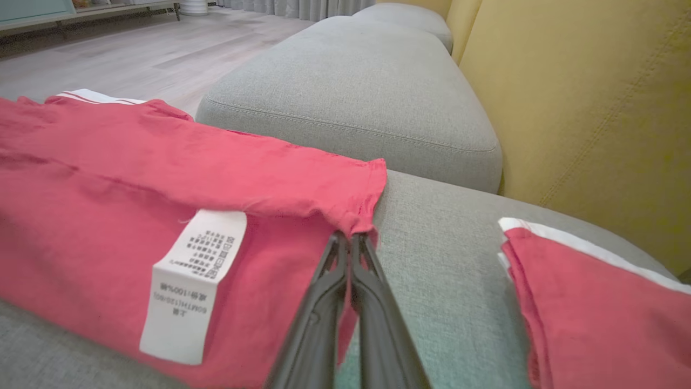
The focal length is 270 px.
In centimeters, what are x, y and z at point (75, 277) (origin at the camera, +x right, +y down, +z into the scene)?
(-13.0, 2.9, 12.2)

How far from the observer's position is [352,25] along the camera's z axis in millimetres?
921

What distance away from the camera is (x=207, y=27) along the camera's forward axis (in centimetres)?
222.6

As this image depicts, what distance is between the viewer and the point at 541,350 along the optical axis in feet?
0.374

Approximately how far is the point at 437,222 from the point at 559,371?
0.415 feet

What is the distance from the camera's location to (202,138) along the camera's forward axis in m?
0.253

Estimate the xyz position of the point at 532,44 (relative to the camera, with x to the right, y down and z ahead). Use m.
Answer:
(0.358, -0.331, 0.496)

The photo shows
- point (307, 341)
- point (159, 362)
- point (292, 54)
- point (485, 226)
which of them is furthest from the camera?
point (292, 54)

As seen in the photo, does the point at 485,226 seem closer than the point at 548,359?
No

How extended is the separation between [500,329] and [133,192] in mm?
237

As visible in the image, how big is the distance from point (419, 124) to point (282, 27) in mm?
2861

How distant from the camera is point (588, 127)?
323 mm

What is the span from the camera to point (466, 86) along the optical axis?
61.6 cm

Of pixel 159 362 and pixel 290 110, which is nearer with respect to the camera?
pixel 159 362

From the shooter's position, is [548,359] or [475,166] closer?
[548,359]

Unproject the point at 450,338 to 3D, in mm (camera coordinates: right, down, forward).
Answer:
(56, 66, 142)

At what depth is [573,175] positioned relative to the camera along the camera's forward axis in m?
0.351

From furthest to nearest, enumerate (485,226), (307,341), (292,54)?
(292,54) > (485,226) > (307,341)

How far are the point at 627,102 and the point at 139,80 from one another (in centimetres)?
175.0

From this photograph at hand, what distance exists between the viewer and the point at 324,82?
0.473 metres

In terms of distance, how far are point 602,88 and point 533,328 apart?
35.2cm

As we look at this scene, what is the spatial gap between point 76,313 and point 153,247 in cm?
4.2

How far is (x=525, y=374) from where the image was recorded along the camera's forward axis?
0.133m
